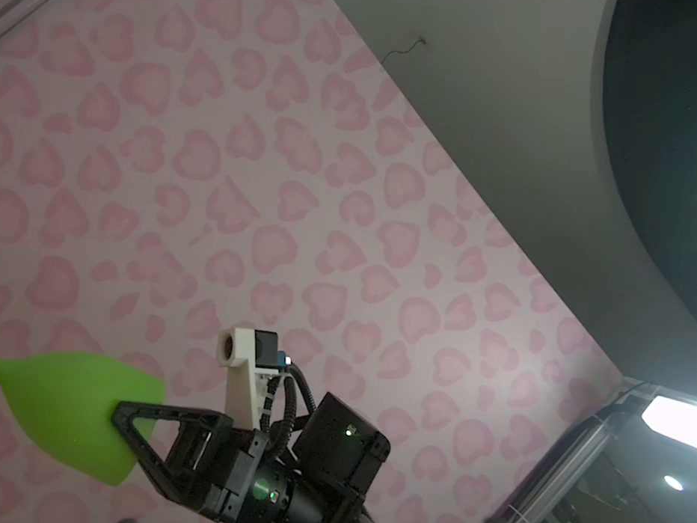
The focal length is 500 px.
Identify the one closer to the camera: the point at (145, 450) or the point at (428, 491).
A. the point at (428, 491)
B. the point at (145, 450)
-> B
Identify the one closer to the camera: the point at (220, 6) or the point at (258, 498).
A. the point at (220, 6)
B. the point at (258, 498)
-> B
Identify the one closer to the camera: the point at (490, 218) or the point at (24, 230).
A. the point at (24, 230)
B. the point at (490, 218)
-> A
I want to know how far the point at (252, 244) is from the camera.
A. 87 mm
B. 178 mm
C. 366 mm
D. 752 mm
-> D
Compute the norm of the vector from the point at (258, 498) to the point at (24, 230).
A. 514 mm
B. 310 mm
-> A
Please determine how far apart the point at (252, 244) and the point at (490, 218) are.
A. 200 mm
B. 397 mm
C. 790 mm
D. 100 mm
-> B
